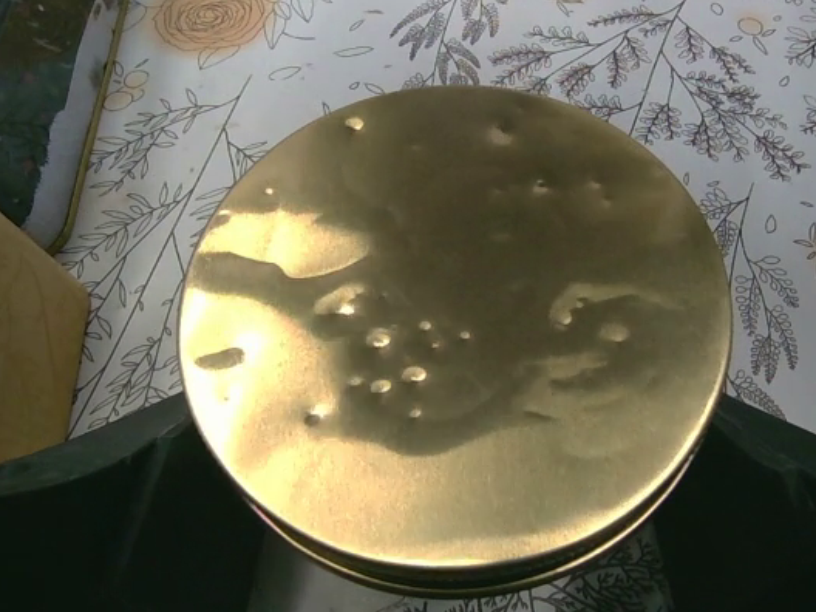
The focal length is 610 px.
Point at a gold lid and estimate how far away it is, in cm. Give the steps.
Pixel: (455, 323)
Endpoints: (182, 355), (729, 317)
Span in pixels = sqrt((729 - 182)^2 + (355 - 317)^2) = 548 px
True span ≈ 7.7 cm
Depth = focal length * true span / span in pixels = 610 * 7.7 / 548 = 8.6 cm
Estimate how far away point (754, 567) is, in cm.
8.3
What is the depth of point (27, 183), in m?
0.156
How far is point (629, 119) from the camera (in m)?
0.194
